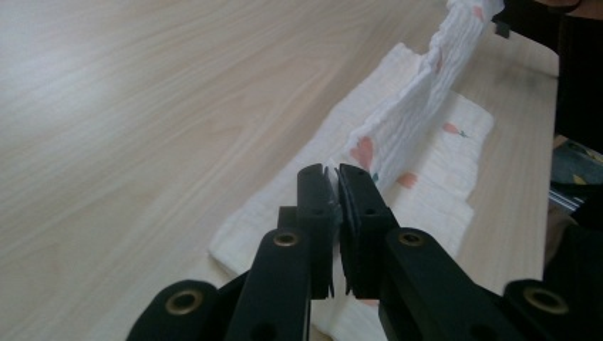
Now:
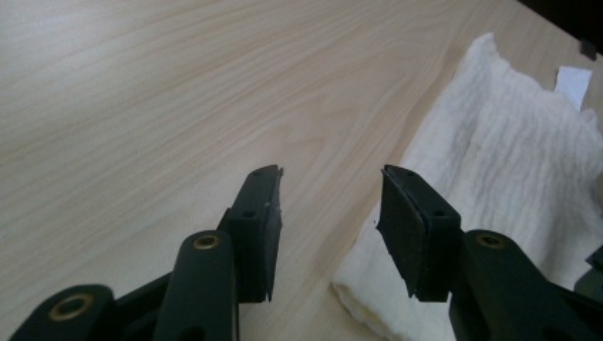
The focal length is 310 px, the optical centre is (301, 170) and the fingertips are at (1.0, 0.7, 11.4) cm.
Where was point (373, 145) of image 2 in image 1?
[284, 127]
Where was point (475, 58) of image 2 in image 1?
[393, 53]
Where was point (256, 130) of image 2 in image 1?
[185, 125]
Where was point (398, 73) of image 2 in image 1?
[314, 69]
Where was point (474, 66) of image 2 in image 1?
[391, 59]
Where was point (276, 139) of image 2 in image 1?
[201, 131]
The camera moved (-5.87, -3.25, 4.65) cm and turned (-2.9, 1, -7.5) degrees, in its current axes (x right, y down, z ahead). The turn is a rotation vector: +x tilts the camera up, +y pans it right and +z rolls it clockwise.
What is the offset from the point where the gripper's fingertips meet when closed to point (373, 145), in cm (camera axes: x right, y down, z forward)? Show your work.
In image 1: (284, 127)
Lens distortion: small
Without the rotation = (284, 127) rotated by (2.9, -1, 7.5) degrees = (285, 109)
Disparity in x = 285 - 373 = -88 px
Pixels from centre = 285 - 301 = -16 px
Depth = (focal length × move right - pixels from centre × move ahead) / disparity = (310 × (-5.87) - (-16) × 4.65) / (-88) = (-1819.7 - (-74.4)) / (-88) = -1745.3 / (-88) = 19.8 cm
Right of the camera = (x - centre x) × depth / focal length = (373 - 301) × 19.8 / 310 = 4.6 cm
Down from the camera = (y - centre y) × depth / focal length = (145 - 170) × 19.8 / 310 = -1.6 cm
From the fingertips = (right, down, depth) - fingertips = (4.6, -1.6, 19.8) - (1.0, 0.7, 11.4) = (3.6, -2.3, 8.4) cm
Would the fingertips close on that exact spot? no
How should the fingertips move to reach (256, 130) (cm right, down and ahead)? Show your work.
In image 1: (185, 125)
Lens distortion: small
Without the rotation = (185, 125) rotated by (2.9, -1, 7.5) degrees = (186, 93)
Disparity in x = 186 - 256 = -70 px
Pixels from centre = 186 - 301 = -115 px
Depth = (focal length × move right - pixels from centre × move ahead) / disparity = (310 × (-5.87) - (-115) × 4.65) / (-70) = (-1819.7 - (-534.75)) / (-70) = -1284.95 / (-70) = 18.4 cm
Right of the camera = (x - centre x) × depth / focal length = (256 - 301) × 18.4 / 310 = -2.7 cm
Down from the camera = (y - centre y) × depth / focal length = (130 - 170) × 18.4 / 310 = -2.4 cm
From the fingertips = (right, down, depth) - fingertips = (-2.7, -2.4, 18.4) - (1.0, 0.7, 11.4) = (-3.7, -3.1, 7.0) cm
Would the fingertips close on that exact spot? no
